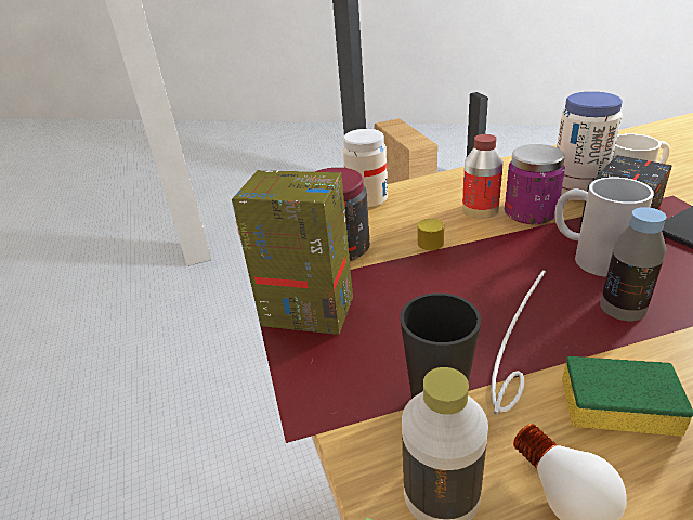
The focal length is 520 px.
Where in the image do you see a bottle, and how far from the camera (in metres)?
(443, 449), 0.342 metres

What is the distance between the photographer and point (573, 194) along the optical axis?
2.081 feet

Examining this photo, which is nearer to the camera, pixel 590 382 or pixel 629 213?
pixel 590 382

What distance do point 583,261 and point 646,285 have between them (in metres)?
0.110

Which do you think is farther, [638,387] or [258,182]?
[258,182]

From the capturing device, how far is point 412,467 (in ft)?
1.209

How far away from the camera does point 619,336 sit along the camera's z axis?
54.3 centimetres

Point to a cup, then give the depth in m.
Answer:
(439, 326), 0.466 m

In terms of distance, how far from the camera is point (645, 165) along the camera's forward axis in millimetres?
712

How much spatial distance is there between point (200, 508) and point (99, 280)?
1.167 m

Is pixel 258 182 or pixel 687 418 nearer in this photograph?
pixel 687 418

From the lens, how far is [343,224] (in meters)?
0.565

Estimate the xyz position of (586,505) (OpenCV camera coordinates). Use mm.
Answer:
(164, 168, 354)

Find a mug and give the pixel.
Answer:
(602,219)

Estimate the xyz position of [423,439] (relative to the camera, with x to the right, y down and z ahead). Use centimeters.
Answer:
(5.2, 12.1, 34.8)

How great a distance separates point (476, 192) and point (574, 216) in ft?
0.485

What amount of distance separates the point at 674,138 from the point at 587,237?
495mm

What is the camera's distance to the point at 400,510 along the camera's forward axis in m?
0.406

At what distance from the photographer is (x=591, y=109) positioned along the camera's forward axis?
705 millimetres

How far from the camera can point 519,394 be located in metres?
0.485
